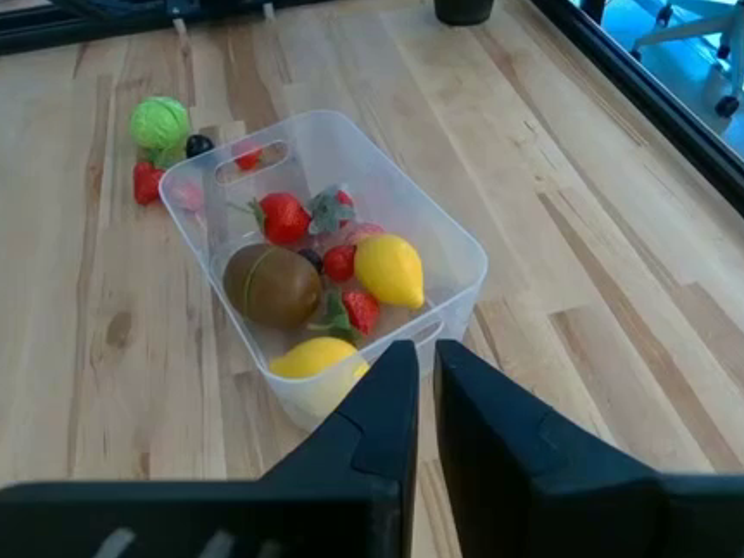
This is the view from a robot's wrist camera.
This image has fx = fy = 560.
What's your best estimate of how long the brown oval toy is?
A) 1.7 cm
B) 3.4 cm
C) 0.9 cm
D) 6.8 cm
D)
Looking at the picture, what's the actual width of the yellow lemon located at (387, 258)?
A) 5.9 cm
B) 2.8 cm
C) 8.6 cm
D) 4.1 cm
D)
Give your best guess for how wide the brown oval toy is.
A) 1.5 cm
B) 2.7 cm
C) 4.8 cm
C)
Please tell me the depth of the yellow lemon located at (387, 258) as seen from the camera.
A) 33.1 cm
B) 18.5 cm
A)
